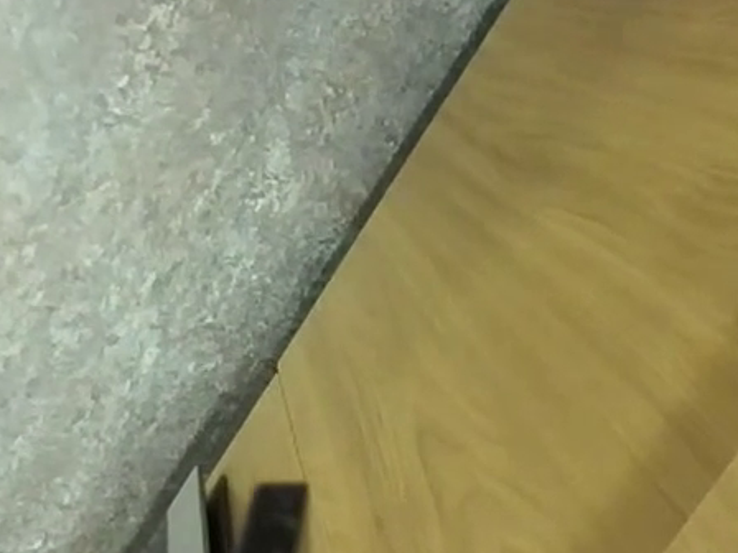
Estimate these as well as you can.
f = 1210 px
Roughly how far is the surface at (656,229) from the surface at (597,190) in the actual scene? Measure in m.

0.08m

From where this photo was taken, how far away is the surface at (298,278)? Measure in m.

1.05m

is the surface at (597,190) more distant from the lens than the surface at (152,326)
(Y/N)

N

